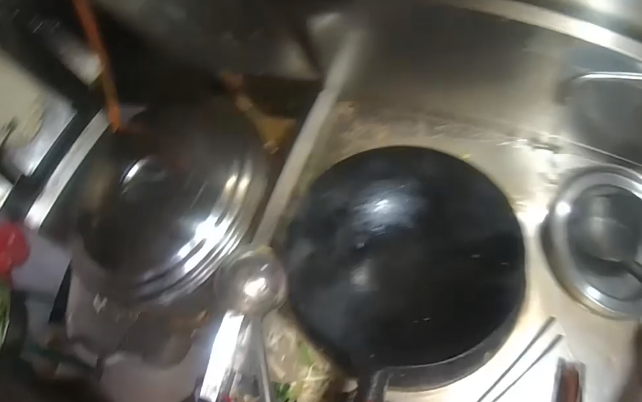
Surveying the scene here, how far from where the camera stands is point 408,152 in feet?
2.20

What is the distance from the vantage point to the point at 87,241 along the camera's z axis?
36.14 inches

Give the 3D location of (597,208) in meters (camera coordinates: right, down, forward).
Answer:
(0.539, -0.001, 0.668)

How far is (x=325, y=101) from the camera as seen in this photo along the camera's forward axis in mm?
875

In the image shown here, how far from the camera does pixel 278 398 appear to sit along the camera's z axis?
0.63 metres

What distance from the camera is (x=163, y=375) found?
137.1cm

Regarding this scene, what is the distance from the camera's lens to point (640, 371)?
0.51 meters

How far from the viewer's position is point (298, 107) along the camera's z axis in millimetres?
1136

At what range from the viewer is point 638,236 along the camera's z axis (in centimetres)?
61.8

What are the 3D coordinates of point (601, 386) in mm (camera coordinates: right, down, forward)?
(458, 300, 502)

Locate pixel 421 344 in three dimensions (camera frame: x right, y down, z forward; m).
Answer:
(0.149, 0.216, 0.573)

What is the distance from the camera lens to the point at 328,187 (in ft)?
2.16
